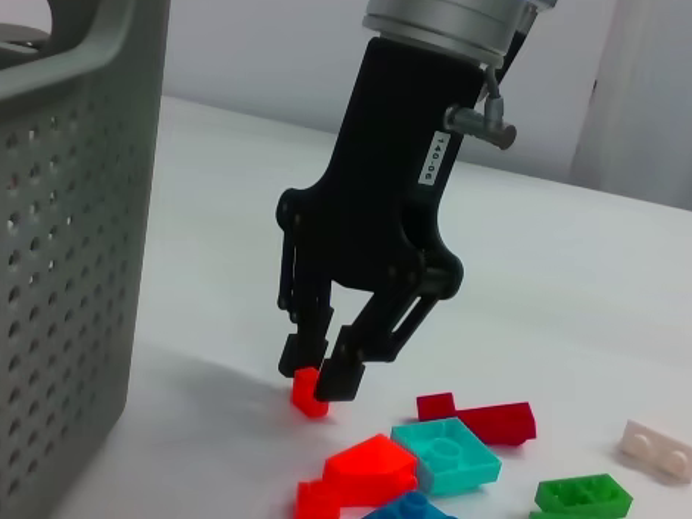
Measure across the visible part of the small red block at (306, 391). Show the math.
Actual size ≈ 2.2 cm
Endpoints: (300, 369), (314, 420)
Size in the image = √((314 - 300)² + (420 - 369)²) = 53 px
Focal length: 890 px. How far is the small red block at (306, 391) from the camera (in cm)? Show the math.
Distance = focal length · actual size / size in the image = 890 · 2.2 / 53 = 36.9 cm
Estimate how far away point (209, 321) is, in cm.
44.8
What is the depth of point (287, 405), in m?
0.386
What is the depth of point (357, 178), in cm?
32.5
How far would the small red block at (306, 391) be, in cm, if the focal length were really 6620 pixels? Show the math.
Distance = focal length · actual size / size in the image = 6620 · 2.2 / 53 = 274.8 cm
